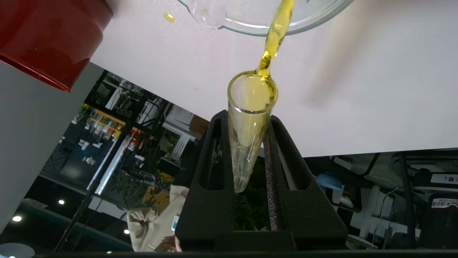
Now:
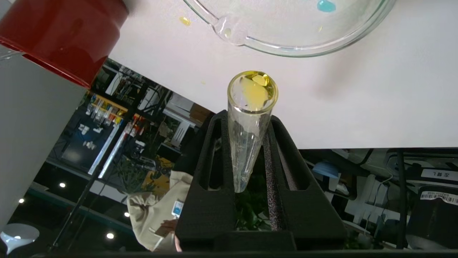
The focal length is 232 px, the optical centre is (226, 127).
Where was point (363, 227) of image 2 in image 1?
[370, 242]
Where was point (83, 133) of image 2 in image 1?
[82, 148]
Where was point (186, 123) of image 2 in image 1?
[186, 136]
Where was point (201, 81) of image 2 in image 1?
[193, 86]
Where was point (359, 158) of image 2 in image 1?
[362, 169]
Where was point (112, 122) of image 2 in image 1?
[111, 136]
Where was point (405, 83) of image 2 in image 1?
[409, 72]
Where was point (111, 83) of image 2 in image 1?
[111, 98]
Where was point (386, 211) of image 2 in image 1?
[393, 224]
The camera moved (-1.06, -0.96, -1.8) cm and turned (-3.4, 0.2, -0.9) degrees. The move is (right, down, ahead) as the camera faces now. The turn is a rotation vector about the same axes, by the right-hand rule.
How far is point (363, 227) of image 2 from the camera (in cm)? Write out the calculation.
Match in image 1: (370, 242)
Lens distortion: small
Corrected for the turn = (370, 242) rotated by (3.4, -0.2, 0.9) degrees = (363, 227)
Parallax in x = 363 − 363 = 0 px, too small to triangulate
Depth by eye ≈ 285.2 cm
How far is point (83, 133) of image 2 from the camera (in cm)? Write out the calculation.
Match in image 1: (82, 148)
Lens distortion: small
Corrected for the turn = (82, 148) rotated by (3.4, -0.2, 0.9) degrees = (81, 132)
Parallax in x = 81 − 83 = -2 px, too small to triangulate
Depth by eye ≈ 384.9 cm
